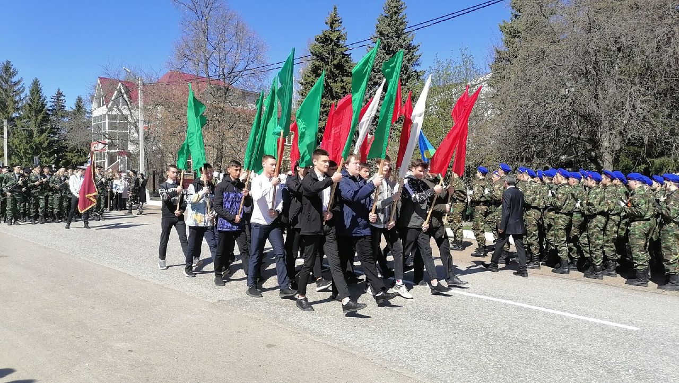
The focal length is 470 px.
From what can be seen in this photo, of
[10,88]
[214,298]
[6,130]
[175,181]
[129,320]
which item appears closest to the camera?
[129,320]

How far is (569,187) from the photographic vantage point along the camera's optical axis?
9.37 metres

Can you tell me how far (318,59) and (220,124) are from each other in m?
10.8

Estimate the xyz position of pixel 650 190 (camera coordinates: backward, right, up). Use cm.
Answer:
(-842, 551, 2)

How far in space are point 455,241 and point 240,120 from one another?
55.7 ft

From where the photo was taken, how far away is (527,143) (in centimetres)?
1767

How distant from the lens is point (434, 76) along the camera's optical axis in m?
24.1

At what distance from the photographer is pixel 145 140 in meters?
36.5

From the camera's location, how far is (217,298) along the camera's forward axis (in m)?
6.79

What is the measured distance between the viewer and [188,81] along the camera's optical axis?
28.1 m

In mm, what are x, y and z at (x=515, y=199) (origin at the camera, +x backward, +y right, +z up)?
(-8883, 3300, -154)

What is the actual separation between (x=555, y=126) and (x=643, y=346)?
12.7m

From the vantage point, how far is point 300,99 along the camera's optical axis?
35.4 meters

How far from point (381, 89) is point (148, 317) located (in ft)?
13.7

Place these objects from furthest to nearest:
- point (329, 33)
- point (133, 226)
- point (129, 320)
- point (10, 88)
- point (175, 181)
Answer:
1. point (10, 88)
2. point (329, 33)
3. point (133, 226)
4. point (175, 181)
5. point (129, 320)

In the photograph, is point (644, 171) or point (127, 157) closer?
point (644, 171)

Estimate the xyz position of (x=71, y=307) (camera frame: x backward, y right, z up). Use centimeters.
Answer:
(-618, -349, -151)

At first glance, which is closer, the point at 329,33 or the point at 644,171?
the point at 644,171

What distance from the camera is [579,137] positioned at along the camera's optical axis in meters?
17.2

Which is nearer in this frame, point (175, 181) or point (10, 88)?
point (175, 181)

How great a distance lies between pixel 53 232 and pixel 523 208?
12.7m

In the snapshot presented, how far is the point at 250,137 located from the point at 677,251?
731cm

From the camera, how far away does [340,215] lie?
6387 mm
